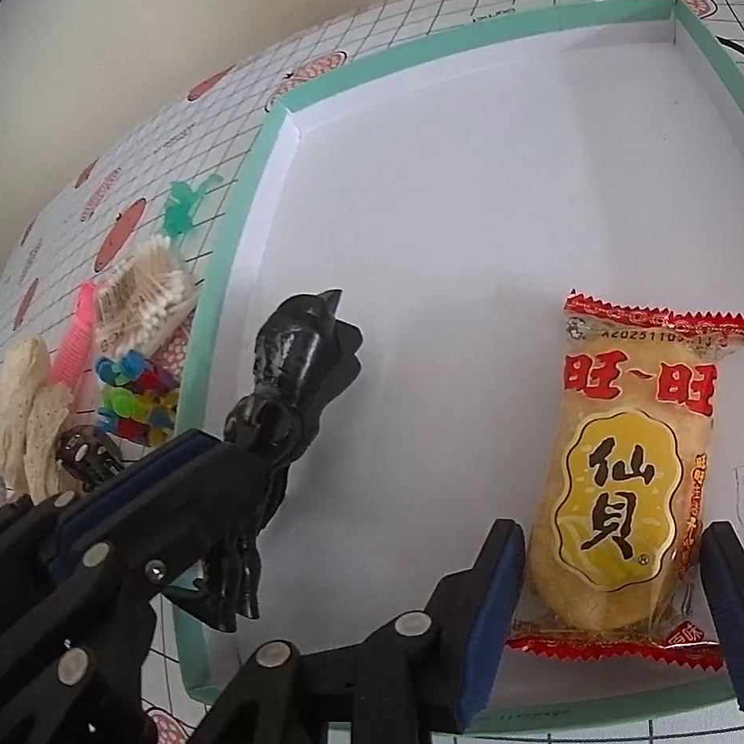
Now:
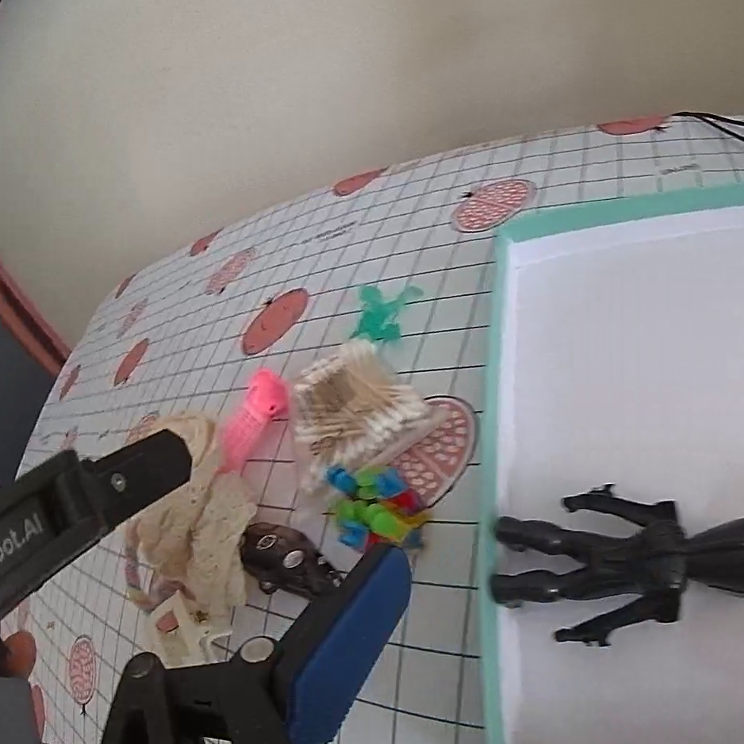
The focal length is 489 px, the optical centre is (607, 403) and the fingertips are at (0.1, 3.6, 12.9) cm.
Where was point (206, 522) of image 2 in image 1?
[28, 432]
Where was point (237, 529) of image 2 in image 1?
[50, 434]
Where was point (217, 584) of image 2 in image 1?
[38, 487]
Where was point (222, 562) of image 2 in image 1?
[40, 466]
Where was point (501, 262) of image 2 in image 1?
[270, 131]
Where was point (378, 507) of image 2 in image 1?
[123, 390]
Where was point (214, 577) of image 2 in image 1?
[36, 481]
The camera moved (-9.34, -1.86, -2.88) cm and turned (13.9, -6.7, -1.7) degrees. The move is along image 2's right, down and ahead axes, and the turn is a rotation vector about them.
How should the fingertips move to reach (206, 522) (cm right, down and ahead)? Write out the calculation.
Same point in image 1: (28, 432)
Lens distortion: too large to triangulate
Estimated depth ≈ 16.1 cm
Right of the camera ≈ -18.2 cm
Down from the camera ≈ 5.4 cm
From the fingertips = (right, down, depth) - fingertips = (-18.2, 5.4, 16.1) - (0.1, 3.6, 12.9) = (-18.3, 1.8, 3.2) cm
Between the fingers? no
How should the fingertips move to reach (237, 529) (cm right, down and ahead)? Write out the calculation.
Same point in image 1: (50, 434)
Lens distortion: too large to triangulate
Estimated depth ≈ 17.1 cm
Right of the camera ≈ -16.9 cm
Down from the camera ≈ 5.8 cm
From the fingertips = (right, down, depth) - fingertips = (-16.9, 5.8, 17.1) - (0.1, 3.6, 12.9) = (-17.0, 2.2, 4.2) cm
Between the fingers? no
